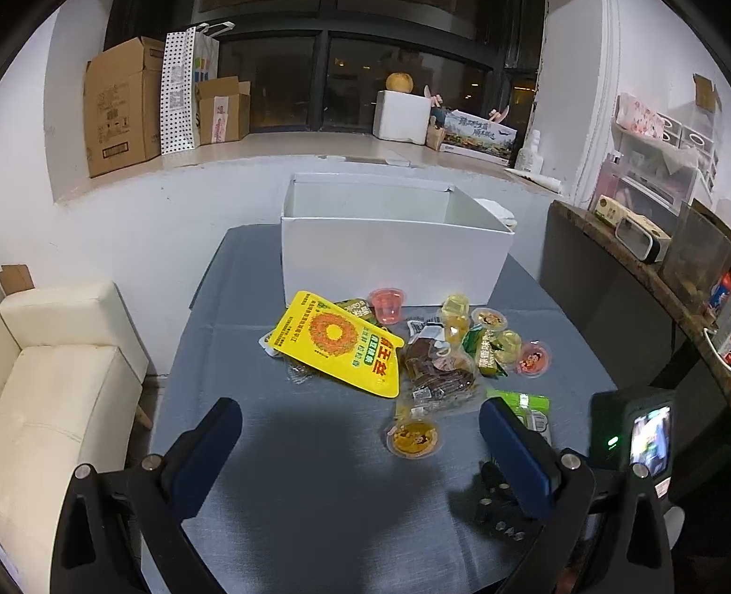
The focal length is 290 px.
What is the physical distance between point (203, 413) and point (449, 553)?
24.3cm

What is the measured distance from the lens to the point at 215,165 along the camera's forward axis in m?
0.489

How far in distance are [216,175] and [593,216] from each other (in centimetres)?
102.9

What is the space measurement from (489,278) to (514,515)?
0.304 m

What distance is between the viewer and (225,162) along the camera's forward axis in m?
0.493

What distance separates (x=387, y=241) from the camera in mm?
312

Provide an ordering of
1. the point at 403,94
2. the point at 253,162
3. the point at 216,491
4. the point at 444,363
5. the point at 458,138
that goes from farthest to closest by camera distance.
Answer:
1. the point at 458,138
2. the point at 403,94
3. the point at 253,162
4. the point at 444,363
5. the point at 216,491

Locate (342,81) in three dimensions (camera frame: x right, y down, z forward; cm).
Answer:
(-8.2, -81.5, 86.8)

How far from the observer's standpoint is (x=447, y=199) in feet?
1.661

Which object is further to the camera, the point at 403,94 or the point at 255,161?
the point at 403,94

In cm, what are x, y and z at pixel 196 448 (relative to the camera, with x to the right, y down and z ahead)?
(-5.2, 4.6, 6.9)

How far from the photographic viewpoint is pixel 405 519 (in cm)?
17.2

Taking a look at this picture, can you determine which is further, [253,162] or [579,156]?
[579,156]

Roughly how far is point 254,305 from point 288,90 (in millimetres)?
937

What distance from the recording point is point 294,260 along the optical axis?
31.0 cm

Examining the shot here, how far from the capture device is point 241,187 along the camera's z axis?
0.529 meters

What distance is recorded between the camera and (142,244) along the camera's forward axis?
53.1 centimetres

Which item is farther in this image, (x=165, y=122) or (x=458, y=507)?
(x=165, y=122)

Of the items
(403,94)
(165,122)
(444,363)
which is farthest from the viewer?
(403,94)

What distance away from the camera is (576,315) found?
109.6 cm

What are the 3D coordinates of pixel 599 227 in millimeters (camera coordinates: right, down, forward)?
(628, -200, 575)

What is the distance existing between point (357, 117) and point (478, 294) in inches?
36.52

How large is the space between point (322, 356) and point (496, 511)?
19.7 cm
